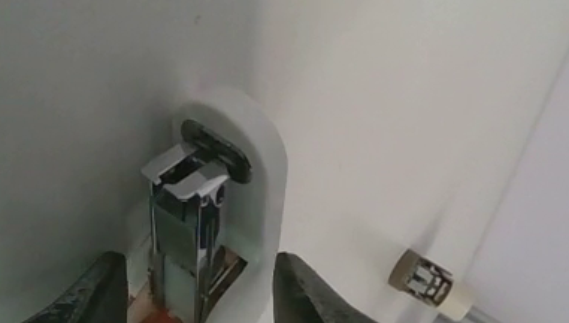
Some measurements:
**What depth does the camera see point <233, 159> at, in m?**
0.129 m.

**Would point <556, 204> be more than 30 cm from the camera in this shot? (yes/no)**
yes

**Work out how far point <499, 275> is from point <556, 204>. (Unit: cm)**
The distance is about 13.1 cm.

